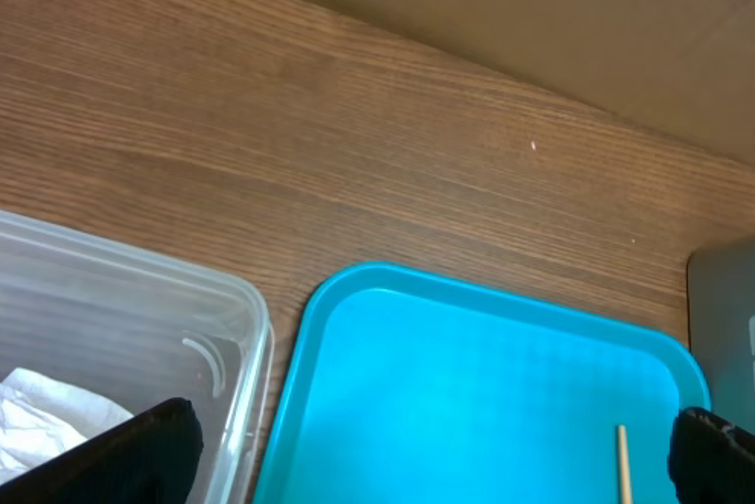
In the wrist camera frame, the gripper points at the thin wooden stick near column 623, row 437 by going down.
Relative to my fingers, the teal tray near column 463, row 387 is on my right.
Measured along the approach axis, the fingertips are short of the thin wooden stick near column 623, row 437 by 188 mm.
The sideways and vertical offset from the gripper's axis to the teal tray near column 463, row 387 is 19 mm right and 156 mm down.
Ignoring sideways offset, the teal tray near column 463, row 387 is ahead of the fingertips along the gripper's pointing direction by 187 mm.
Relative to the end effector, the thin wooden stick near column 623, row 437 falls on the right.
